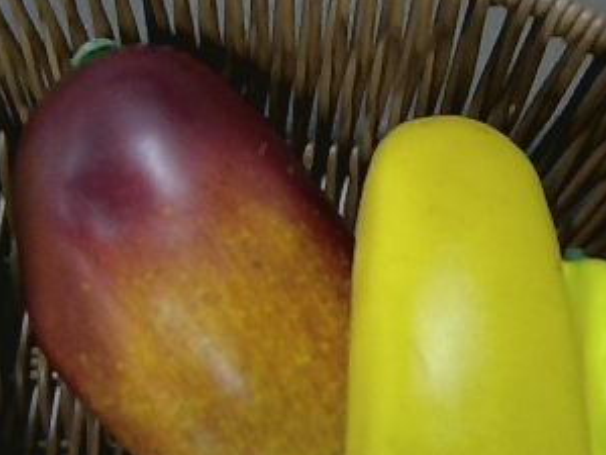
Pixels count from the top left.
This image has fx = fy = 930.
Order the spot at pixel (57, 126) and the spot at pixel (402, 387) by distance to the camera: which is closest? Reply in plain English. The spot at pixel (402, 387) is closest.
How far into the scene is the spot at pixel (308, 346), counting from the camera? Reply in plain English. 17.3 cm.
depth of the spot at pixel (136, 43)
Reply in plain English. 20.3 cm or so.
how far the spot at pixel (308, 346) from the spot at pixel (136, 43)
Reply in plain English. About 7.7 cm, straight-line.
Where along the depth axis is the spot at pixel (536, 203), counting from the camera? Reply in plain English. Around 15.6 cm.
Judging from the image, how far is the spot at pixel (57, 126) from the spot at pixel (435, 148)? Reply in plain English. roughly 7.5 cm
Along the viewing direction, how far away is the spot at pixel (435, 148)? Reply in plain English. It's 16.3 cm away.
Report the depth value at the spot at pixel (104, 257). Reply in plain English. 17.7 cm or so.
